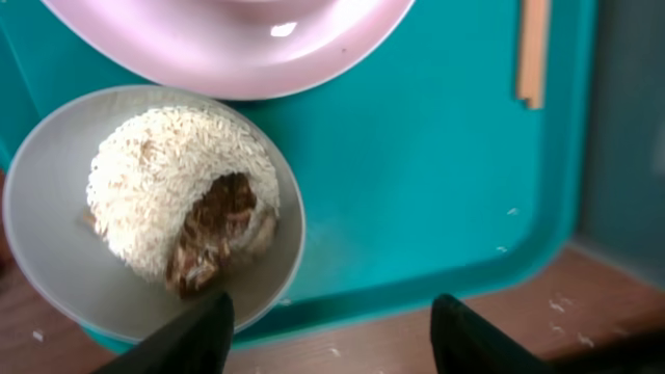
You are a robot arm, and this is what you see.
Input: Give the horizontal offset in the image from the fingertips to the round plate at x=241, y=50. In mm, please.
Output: left by 45 mm
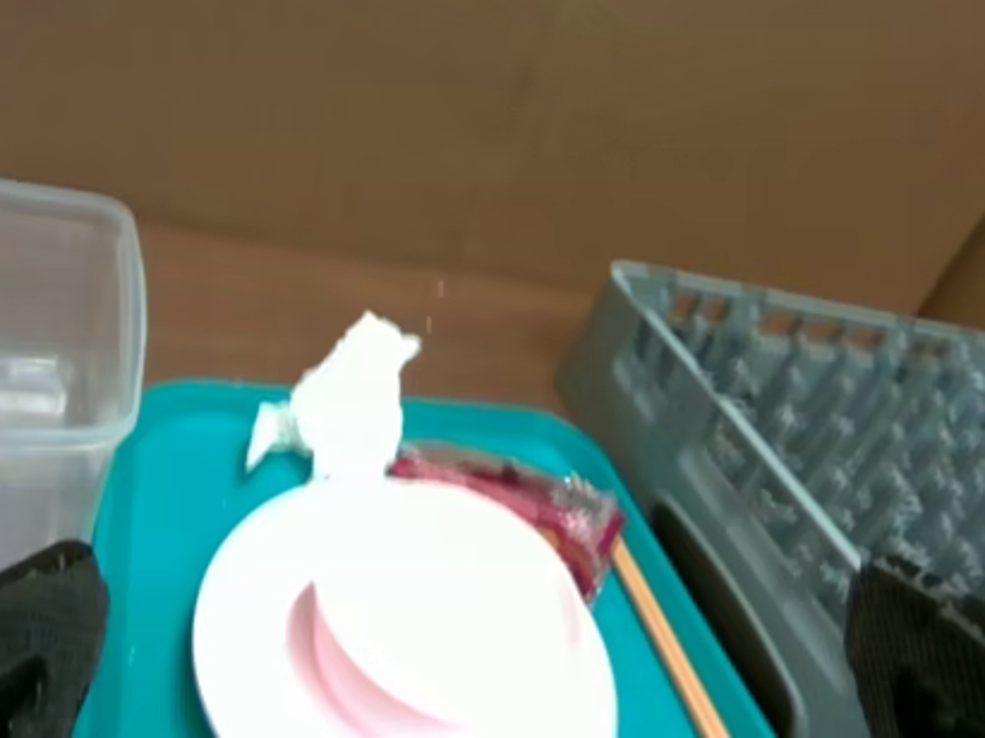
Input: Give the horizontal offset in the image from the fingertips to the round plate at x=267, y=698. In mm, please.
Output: left by 82 mm
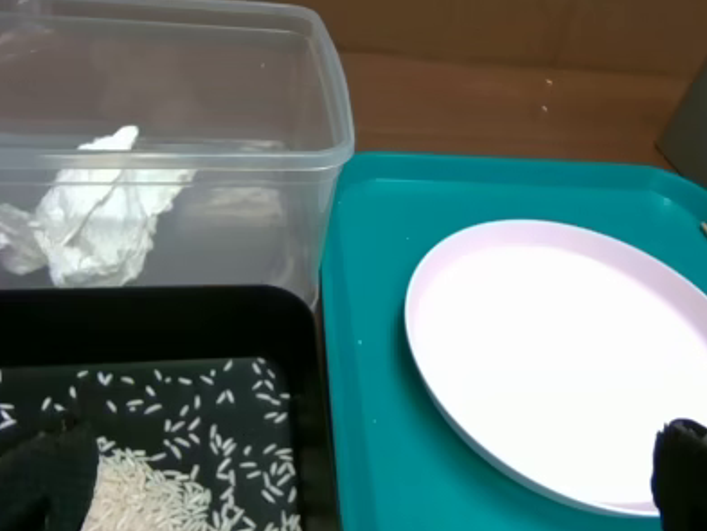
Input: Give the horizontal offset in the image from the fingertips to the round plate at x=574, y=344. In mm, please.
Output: right by 108 mm
